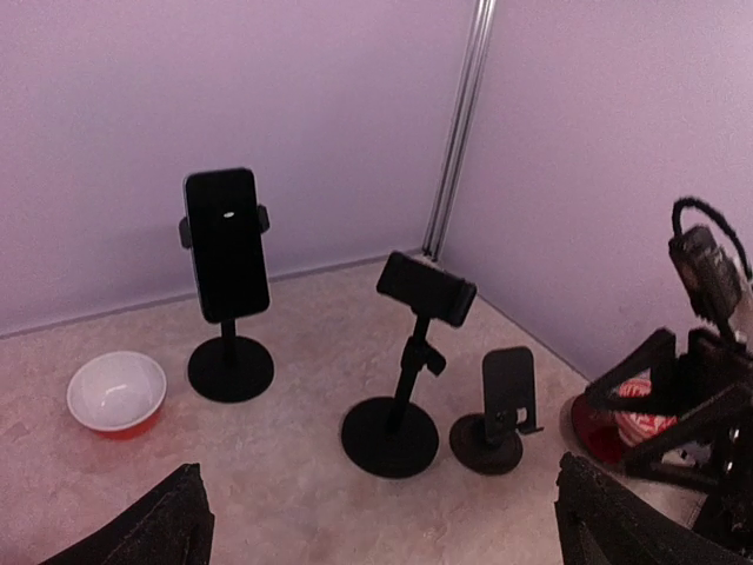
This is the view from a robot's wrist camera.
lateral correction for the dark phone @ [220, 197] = left
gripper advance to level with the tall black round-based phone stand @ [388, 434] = 26.6 cm
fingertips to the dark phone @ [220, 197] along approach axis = 30.1 cm
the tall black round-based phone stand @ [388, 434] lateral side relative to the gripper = right
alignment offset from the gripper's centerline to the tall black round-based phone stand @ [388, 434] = 1.2 cm to the right, then 26.4 cm down
